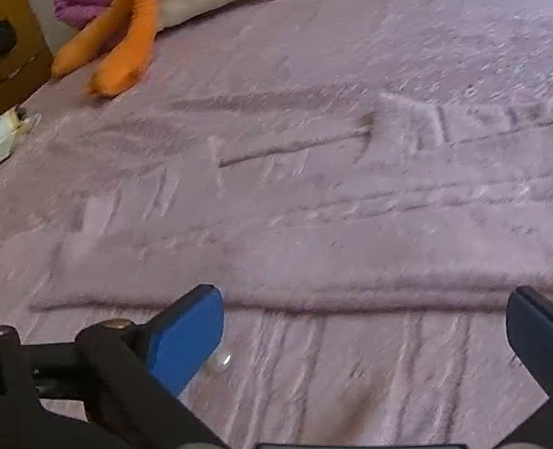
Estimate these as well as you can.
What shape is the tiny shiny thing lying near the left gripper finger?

It looks small and round, like a bead.

the depth at the spot at pixel (20, 320)? Measure in inches.

Looks like 14.7 inches.

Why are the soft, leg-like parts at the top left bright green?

They aren't green; the soft, leg-like parts at the top left are orange.

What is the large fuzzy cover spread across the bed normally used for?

It is normally used to cover a bed and keep people warm.

The pale pink knitted garment @ (437, 213) is how far from the camera? Measure in inches.

Roughly 11.2 inches.

What distance separates the pale pink knitted garment @ (437, 213) from the spot at pixel (531, 391)? Measure in inches.

roughly 4.7 inches

Let me know the depth of the spot at pixel (531, 391). Measure in inches.

The camera is 7.5 inches from the spot at pixel (531, 391).

